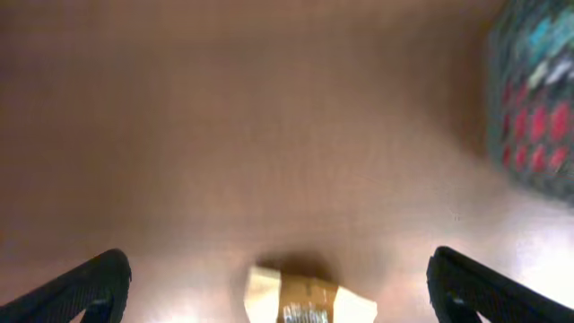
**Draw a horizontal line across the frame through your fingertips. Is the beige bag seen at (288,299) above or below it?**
The beige bag seen at (288,299) appears below the fingertips in the frame.

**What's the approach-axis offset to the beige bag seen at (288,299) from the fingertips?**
Estimated 0.165 m.

